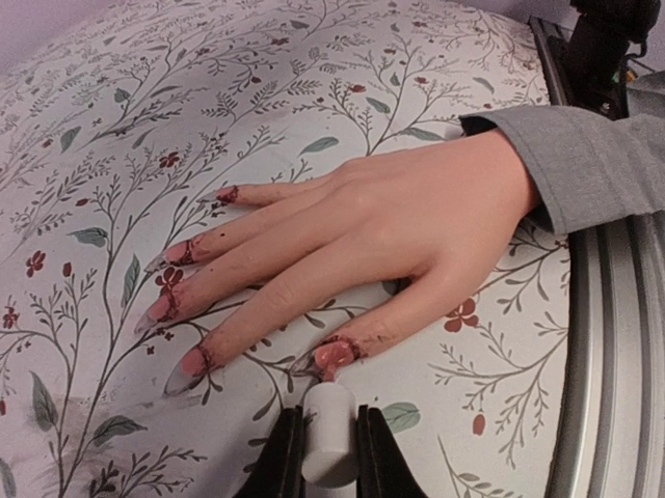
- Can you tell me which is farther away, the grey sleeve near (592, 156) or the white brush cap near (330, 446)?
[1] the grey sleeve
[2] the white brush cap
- [1] the grey sleeve
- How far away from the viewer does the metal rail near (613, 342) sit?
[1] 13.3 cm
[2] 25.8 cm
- [1] 13.3 cm
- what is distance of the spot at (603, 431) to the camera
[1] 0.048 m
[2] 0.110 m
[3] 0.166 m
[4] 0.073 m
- [2] 0.110 m
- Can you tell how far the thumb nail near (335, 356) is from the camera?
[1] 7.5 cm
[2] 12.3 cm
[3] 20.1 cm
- [2] 12.3 cm
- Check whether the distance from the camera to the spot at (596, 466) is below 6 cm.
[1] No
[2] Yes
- [1] No
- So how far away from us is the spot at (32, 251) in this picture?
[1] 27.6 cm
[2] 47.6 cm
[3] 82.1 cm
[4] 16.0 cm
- [4] 16.0 cm
